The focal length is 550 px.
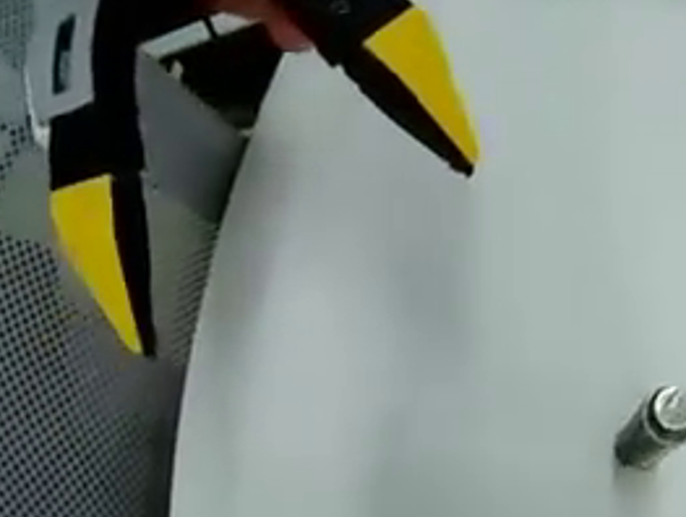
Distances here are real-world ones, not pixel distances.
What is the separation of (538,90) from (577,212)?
0.247ft

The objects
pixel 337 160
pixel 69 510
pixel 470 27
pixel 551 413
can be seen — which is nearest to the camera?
pixel 551 413

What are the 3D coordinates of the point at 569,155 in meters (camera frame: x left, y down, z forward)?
(-0.095, -0.046, 0.222)

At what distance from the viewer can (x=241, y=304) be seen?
23.4cm

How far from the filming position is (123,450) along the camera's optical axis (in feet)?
0.744

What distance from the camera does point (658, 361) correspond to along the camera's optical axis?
16.7 centimetres

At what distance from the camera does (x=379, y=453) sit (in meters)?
0.184

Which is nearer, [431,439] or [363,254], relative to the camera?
[431,439]

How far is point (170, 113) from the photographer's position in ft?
0.866

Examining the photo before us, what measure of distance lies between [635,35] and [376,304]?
199 mm

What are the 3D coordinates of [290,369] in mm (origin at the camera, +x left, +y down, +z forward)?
(21, 41, 211)

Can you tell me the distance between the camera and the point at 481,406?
0.180 metres

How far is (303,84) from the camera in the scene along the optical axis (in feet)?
0.977

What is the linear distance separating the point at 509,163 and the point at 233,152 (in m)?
0.143

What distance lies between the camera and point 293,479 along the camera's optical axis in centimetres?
18.9

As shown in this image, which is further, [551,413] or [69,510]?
[69,510]

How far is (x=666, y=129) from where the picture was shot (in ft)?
0.706

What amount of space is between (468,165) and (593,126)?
116mm

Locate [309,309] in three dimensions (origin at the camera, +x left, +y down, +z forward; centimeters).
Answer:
(1.4, 2.0, 22.2)

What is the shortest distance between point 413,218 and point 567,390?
0.312 ft

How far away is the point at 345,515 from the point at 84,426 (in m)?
0.123

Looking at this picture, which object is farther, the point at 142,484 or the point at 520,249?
the point at 142,484

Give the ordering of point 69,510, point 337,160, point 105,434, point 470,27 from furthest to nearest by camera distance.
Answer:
point 470,27, point 337,160, point 105,434, point 69,510
